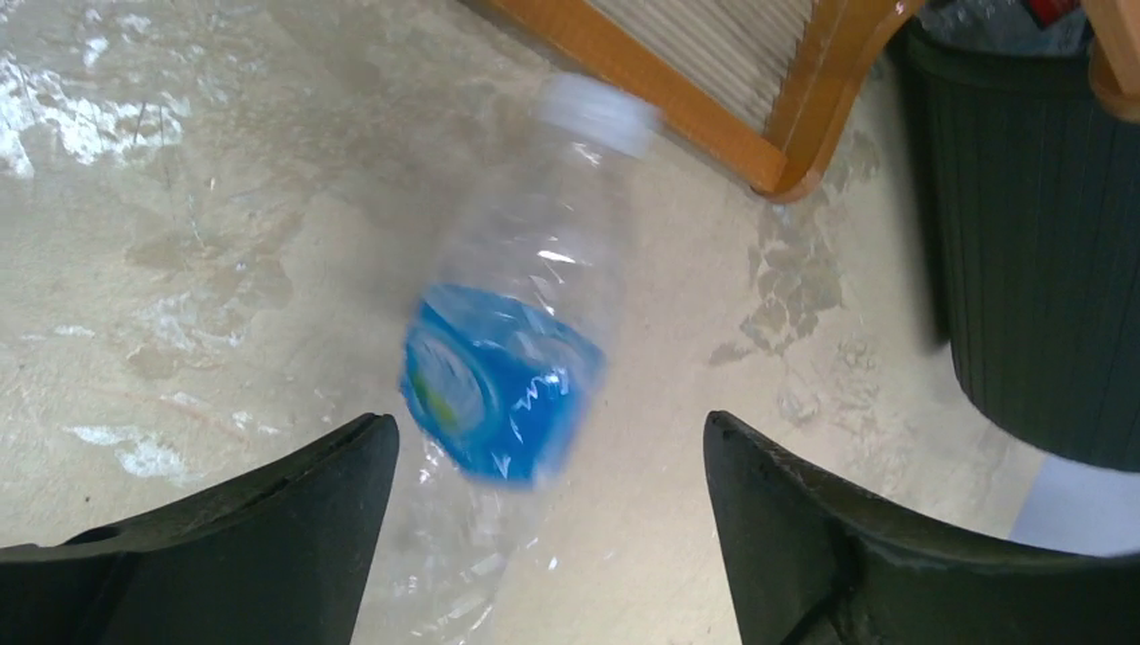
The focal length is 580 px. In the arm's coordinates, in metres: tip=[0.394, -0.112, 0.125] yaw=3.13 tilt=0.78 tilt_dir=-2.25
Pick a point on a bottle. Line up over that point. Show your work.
Bottle: pixel (476, 368)
Where the gripper would land: (509, 393)
Error right in the image ≈ -0.006 m
Error up in the image ≈ 0.007 m
Image right, in the arm's axes = (cos(yaw), sin(yaw)) = (cos(3.13), sin(3.13)) = (-1.000, 0.012)
Image up, in the arm's axes = (-sin(yaw), cos(yaw)) = (-0.012, -1.000)
Move = error right * image right + error up * image up = -0.006 * (-1.000, 0.012) + 0.007 * (-0.012, -1.000) = (0.006, -0.007) m
Goal = tip + move = (0.394, -0.112) + (0.006, -0.007) = (0.400, -0.119) m
Distance to move = sqrt(0.006^2 + (-0.007)^2) = 0.009 m
Lined up before the move (within 0.02 m)? 0.009 < 0.02, so yes
